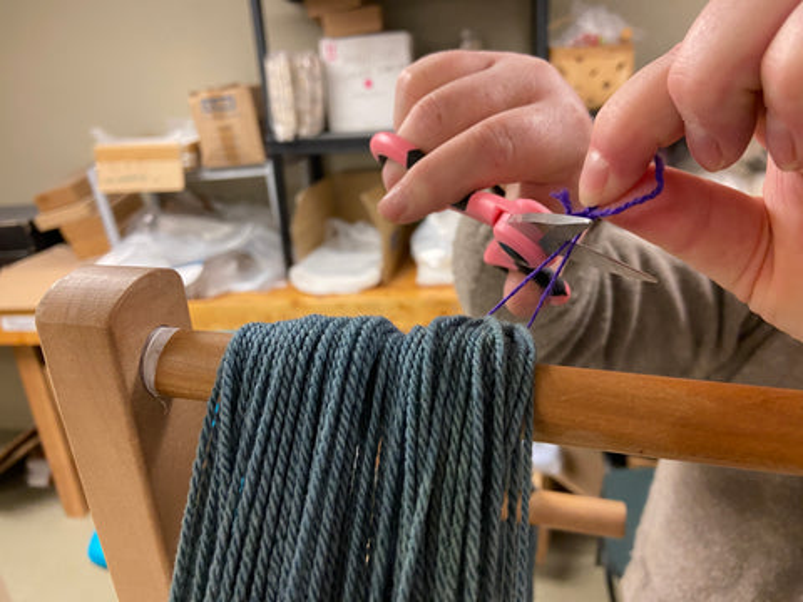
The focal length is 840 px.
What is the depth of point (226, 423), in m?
0.460
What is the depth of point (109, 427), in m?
0.468
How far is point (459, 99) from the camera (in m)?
0.519
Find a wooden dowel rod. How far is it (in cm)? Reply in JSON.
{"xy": [576, 514], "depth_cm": 73.4}
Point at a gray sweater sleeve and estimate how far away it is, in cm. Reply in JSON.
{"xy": [628, 313], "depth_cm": 60.7}
